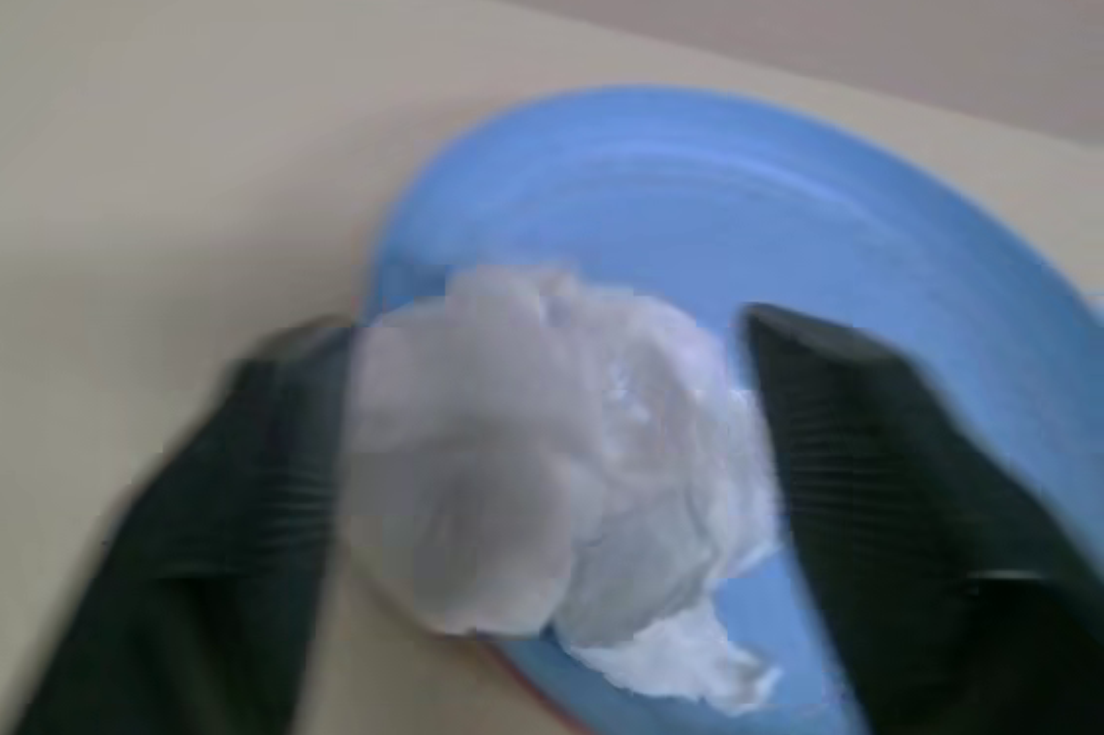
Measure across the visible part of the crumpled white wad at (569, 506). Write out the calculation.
Real size ≈ 6.5 cm
Endpoints: (531, 633), (634, 292)
Apparent size = √((634 − 531)² + (633 − 292)²) = 356 px
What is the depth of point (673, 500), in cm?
13.3
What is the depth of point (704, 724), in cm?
13.3
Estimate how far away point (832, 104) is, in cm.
30.1
